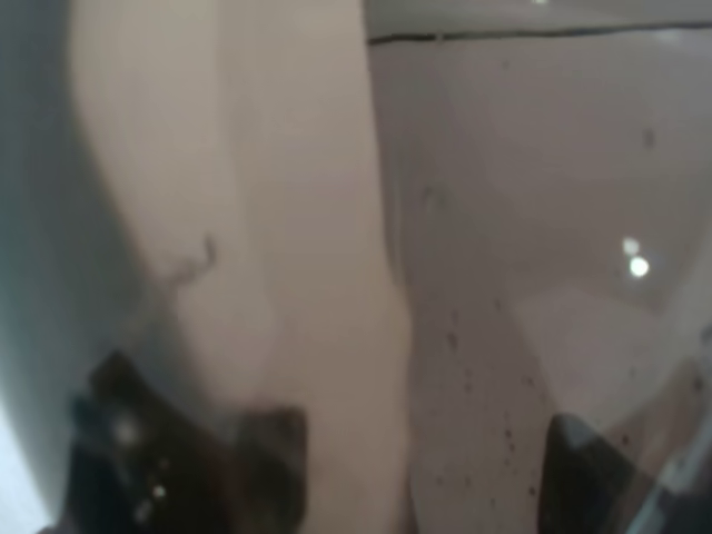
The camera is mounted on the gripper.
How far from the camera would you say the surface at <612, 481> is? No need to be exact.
The surface at <612, 481> appears at a camera distance of 10 centimetres.

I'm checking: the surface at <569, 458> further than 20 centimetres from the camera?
no

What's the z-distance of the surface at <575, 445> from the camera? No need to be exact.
The distance between the lens and the surface at <575, 445> is 11 centimetres.

